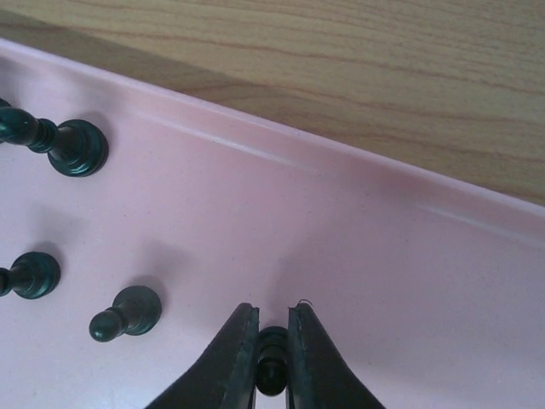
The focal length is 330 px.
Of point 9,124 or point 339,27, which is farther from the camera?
point 339,27

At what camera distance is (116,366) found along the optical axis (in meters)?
0.110

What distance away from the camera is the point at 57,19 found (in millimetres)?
123

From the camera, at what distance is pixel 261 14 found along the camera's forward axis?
0.116m

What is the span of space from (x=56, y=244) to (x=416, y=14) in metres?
0.146

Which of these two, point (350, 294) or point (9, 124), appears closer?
point (9, 124)

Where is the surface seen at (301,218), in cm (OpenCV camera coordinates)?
(0.9, 0.5, 10.7)

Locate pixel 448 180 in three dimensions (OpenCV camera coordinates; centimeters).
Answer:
(5.0, -0.7, 9.4)

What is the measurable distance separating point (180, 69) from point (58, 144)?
1.86 inches

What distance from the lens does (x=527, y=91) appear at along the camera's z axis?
4.20 inches

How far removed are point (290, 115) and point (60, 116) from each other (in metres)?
0.082

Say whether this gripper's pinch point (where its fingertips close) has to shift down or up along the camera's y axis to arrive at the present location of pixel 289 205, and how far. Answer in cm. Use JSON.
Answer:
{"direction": "up", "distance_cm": 3.3}

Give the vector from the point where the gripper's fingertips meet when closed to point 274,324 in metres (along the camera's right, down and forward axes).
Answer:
(-0.001, 0.005, 0.011)

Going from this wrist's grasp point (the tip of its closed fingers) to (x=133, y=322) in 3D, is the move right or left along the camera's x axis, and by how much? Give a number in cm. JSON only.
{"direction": "left", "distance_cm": 4.3}

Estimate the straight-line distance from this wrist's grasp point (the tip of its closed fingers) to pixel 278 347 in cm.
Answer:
0.8

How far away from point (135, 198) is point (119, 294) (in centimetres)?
3.2

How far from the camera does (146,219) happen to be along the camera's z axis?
0.112m

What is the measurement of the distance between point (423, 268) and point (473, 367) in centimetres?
3.3

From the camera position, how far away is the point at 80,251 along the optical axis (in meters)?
0.114

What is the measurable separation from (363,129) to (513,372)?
0.087 meters

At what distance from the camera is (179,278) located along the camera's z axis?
11.0 centimetres

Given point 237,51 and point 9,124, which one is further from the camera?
point 237,51

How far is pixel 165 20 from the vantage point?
0.119 meters

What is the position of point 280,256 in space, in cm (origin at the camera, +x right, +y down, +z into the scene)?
(0.2, 1.7, 10.7)

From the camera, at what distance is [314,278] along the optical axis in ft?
0.348
